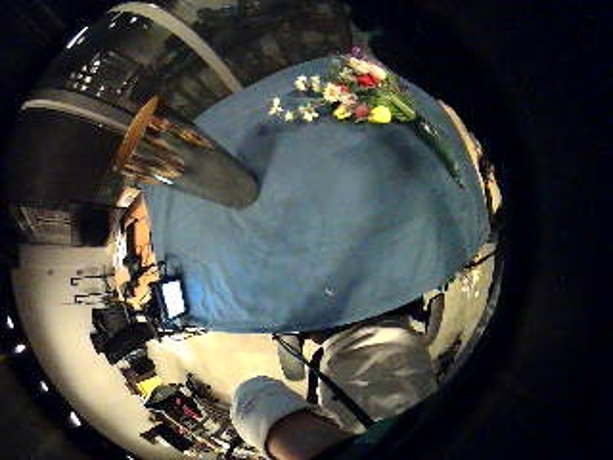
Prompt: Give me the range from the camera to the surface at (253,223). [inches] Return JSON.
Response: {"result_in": 13.9}

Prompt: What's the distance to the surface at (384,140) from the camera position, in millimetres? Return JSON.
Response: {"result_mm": 231}

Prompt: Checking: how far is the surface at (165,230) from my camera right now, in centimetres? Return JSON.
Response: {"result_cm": 48.9}

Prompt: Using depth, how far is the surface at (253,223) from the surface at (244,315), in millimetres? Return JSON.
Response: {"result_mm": 239}

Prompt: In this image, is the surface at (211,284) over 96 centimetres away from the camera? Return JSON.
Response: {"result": false}

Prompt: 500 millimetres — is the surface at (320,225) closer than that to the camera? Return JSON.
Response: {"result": true}

